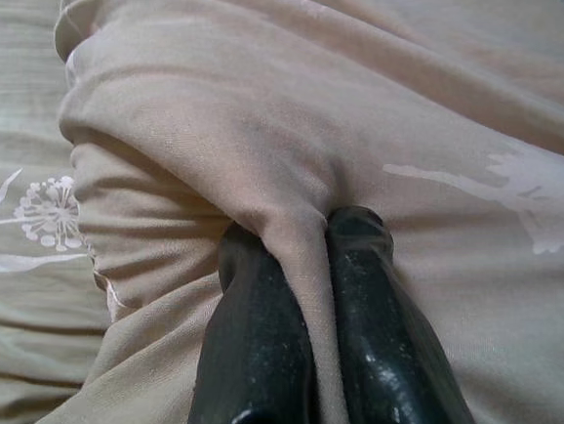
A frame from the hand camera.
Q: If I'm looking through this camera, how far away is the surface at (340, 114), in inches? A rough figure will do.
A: approximately 5 inches
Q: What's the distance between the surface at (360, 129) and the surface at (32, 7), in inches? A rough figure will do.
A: approximately 16 inches
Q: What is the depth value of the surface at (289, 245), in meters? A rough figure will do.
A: approximately 0.07 meters
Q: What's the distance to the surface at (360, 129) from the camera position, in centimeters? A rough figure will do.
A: approximately 12 centimeters
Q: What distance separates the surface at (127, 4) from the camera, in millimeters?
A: approximately 157 millimeters
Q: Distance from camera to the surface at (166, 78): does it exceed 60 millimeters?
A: yep
